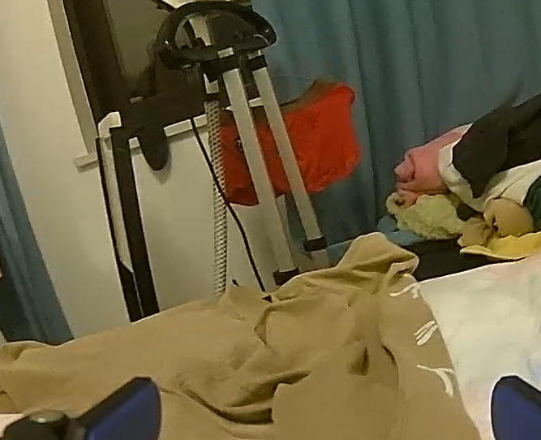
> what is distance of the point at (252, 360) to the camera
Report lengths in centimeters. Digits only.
46.2
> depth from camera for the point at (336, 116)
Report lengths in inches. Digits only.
46.9
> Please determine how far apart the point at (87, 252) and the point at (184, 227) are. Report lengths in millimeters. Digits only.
354
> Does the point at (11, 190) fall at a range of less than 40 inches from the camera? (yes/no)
no
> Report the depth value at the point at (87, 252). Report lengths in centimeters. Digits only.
185.0
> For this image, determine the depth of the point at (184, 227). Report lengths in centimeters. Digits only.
175.2
